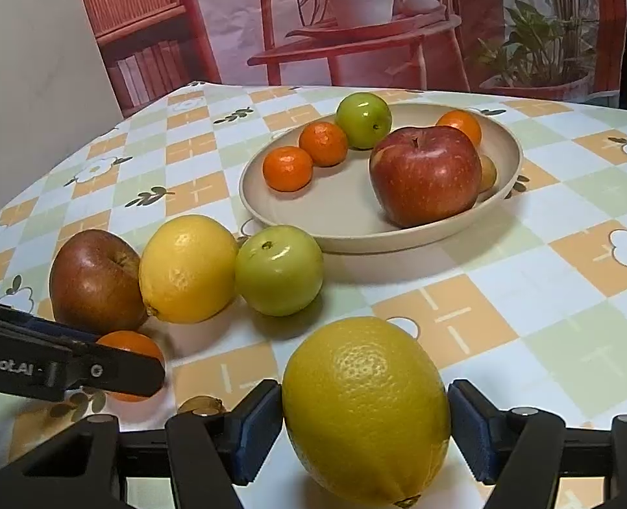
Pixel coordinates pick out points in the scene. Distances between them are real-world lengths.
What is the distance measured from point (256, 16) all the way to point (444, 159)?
0.770 m

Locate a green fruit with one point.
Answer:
(280, 269)

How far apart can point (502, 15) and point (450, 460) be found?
3.500 feet

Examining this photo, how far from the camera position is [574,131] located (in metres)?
0.368

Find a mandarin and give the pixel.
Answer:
[130,340]

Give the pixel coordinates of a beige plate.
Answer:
(340,225)

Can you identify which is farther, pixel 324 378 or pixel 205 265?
pixel 205 265

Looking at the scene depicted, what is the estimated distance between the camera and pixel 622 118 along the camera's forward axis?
0.376 metres

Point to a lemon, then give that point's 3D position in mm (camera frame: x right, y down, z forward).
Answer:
(187, 268), at (-64, 7, 242)

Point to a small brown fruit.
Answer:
[202, 404]

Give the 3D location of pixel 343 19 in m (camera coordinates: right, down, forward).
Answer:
(0.051, -0.480, 0.903)

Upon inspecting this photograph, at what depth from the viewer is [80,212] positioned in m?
0.436

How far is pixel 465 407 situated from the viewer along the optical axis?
11.3 centimetres

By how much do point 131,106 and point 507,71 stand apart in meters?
0.850

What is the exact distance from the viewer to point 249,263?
244 millimetres

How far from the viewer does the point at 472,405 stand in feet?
0.361

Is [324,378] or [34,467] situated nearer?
[34,467]

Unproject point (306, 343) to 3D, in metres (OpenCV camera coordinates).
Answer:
(-0.002, 0.026, 0.137)

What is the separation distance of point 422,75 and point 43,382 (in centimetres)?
102.1

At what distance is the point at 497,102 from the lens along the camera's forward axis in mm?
446

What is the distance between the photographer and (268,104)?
55.2 cm

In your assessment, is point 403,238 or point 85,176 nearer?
point 403,238

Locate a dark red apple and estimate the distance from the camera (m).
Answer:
(97,281), 0.246 m
